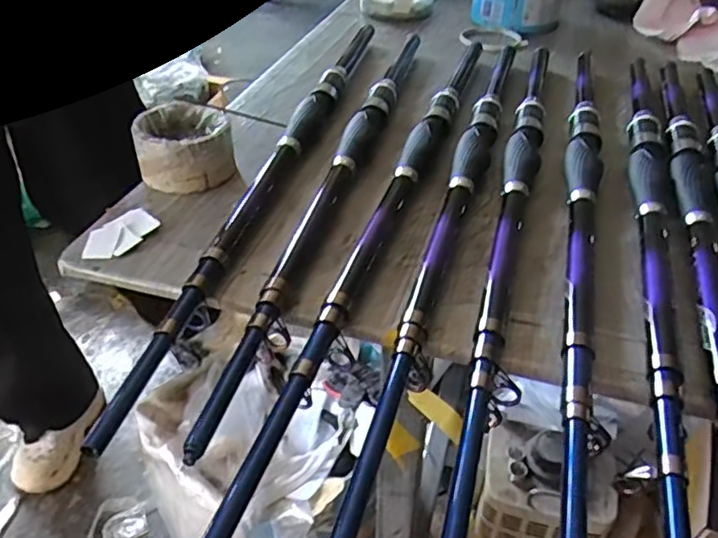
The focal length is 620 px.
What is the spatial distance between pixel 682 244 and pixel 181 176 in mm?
398

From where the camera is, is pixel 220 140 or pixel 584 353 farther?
pixel 220 140

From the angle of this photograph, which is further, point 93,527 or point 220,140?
point 93,527

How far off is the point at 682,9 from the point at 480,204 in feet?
1.85

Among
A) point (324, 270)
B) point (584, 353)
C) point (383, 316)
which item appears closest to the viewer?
point (584, 353)

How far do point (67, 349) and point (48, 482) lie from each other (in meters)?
0.26

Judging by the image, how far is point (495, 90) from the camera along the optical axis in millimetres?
661

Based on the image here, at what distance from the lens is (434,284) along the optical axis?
16.91 inches

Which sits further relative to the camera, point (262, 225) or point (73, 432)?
point (73, 432)

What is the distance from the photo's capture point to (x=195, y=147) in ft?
1.69

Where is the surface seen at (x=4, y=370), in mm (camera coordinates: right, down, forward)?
(-601, 171, 1058)

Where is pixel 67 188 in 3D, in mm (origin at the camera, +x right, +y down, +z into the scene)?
(-442, -123, 946)

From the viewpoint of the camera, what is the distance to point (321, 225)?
50.1cm

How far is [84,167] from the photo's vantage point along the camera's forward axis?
3.090 ft

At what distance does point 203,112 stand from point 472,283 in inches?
11.64

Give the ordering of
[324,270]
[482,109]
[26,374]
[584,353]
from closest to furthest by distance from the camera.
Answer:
[584,353]
[324,270]
[482,109]
[26,374]

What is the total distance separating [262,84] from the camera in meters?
0.72

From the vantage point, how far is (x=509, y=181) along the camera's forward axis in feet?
1.69

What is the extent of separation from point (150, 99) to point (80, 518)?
1.20 metres

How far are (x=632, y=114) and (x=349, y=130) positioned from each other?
297mm

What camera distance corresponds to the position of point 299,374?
35.8cm

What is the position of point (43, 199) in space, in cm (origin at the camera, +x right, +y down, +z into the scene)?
(-49.9, -11.0, 98.9)

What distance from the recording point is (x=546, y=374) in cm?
37.9
